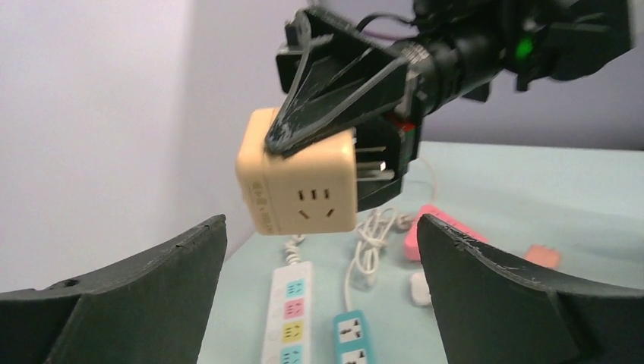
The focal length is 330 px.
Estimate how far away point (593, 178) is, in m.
0.611
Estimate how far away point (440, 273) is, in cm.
12.0
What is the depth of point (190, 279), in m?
0.110
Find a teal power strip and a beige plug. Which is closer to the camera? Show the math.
Teal power strip: pixel (349, 346), depth ≈ 46.1 cm
Beige plug: pixel (298, 189), depth ≈ 15.6 cm
Compare the depths: 15.6 < 46.1
Answer: beige plug
